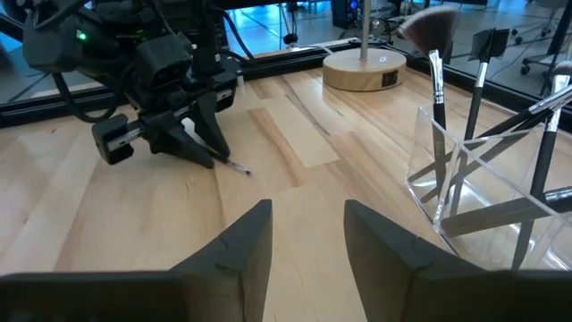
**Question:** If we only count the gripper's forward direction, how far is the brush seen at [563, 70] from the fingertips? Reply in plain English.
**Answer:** About 10.4 centimeters.

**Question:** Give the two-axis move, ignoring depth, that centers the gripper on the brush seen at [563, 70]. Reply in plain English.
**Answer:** It needs 17.4 centimeters right and 4.6 centimeters up.

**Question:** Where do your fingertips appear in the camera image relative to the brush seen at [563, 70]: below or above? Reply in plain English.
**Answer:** The fingertips appear below the brush seen at [563, 70] in the camera image.

